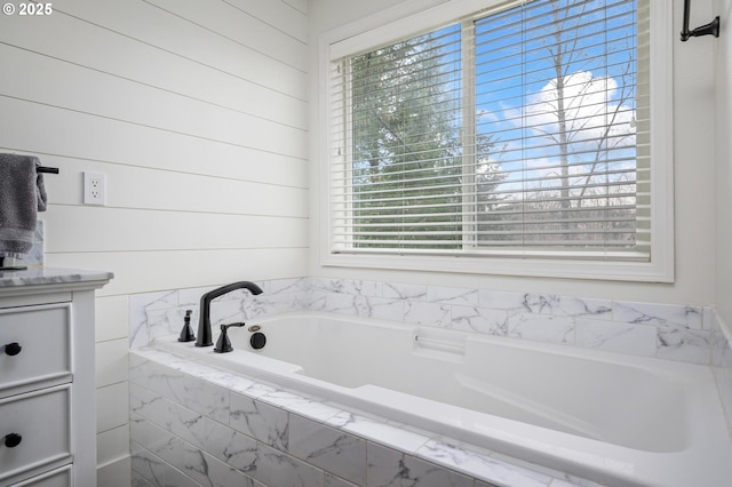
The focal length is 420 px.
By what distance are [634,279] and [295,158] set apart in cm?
188

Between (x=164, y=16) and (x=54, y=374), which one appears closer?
(x=54, y=374)

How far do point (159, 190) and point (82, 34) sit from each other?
0.65m

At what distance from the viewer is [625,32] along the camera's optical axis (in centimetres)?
168

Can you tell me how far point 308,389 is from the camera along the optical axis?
127 centimetres

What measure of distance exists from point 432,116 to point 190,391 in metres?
1.71

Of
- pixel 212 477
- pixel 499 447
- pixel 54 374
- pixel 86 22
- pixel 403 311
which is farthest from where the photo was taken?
pixel 403 311

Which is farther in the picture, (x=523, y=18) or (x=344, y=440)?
(x=523, y=18)

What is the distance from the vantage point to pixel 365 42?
2436mm

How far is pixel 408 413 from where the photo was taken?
3.46 feet

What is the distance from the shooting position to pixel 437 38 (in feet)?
7.24

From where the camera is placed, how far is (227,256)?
2197 mm

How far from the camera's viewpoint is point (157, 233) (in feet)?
6.21

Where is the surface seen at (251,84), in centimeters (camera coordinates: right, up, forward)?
(-63, 87, 231)

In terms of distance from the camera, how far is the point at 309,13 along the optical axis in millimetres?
2695

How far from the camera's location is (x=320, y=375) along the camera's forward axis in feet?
7.79

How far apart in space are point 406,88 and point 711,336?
5.77 ft

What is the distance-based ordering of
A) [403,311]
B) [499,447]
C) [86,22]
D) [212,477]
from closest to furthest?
[499,447] → [212,477] → [86,22] → [403,311]

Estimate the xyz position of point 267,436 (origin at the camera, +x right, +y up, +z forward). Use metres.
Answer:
(-0.28, -0.55, 1.20)

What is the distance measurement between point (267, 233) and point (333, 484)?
159 centimetres

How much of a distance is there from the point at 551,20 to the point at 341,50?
120 cm

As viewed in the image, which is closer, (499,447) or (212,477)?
(499,447)

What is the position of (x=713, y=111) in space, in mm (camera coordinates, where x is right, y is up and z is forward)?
(1211, 461, 1476)
